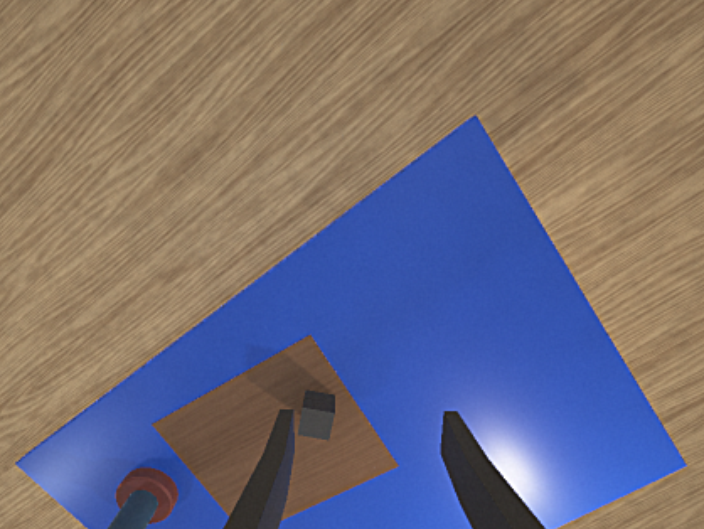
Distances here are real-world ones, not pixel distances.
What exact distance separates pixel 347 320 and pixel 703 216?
1.342 m

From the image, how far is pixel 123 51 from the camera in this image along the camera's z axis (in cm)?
106.1

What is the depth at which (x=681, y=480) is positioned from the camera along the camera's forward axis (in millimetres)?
1437

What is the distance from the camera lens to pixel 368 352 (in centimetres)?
48.7

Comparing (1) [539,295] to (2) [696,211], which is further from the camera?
(2) [696,211]

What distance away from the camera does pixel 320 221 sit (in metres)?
1.185

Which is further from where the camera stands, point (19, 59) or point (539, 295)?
point (19, 59)

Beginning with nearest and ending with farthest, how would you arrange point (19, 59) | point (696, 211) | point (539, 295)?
point (539, 295), point (19, 59), point (696, 211)

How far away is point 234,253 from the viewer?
1.195 metres

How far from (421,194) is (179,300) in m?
1.063

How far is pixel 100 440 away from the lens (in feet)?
1.646

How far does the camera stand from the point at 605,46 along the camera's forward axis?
3.670ft

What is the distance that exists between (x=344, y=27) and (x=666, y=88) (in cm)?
93.7

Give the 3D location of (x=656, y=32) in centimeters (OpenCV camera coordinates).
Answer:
(83.1, -63.3, 111.7)

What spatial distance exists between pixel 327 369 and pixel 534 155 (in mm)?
1013

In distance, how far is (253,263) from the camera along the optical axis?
120.4 centimetres

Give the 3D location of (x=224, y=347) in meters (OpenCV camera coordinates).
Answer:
(-0.178, 0.117, 0.478)

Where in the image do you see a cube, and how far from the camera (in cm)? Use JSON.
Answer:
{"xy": [317, 415], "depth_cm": 45.5}
